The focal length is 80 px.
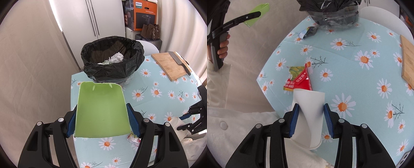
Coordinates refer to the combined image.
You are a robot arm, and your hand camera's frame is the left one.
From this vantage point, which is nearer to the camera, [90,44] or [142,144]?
[142,144]

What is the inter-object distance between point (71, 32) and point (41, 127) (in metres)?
1.34

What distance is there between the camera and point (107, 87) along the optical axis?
0.12 metres

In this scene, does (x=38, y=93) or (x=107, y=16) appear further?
(x=107, y=16)

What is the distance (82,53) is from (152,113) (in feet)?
1.29

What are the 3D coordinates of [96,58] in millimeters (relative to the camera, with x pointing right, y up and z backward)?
(-40, 140, -427)

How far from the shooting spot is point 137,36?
3.160 ft

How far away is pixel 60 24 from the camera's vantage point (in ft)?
2.66

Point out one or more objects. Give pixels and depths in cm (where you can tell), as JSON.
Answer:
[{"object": "black-lined trash bin", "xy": [112, 62]}, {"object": "green plastic scoop", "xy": [102, 109], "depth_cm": 10.3}, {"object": "cleaver", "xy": [179, 62]}, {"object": "wooden cutting board", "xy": [171, 64], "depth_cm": 40.3}]

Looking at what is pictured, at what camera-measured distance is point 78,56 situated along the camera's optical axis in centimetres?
137.1

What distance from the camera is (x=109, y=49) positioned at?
432mm

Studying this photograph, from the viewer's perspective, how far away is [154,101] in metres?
0.32

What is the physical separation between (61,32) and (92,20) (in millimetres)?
511

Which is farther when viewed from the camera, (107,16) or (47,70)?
(107,16)

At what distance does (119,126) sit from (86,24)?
131.1 centimetres

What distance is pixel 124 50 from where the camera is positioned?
1.277 feet

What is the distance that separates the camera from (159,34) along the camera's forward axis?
0.79 metres

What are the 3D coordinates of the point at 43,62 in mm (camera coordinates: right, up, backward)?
(-465, 163, -473)
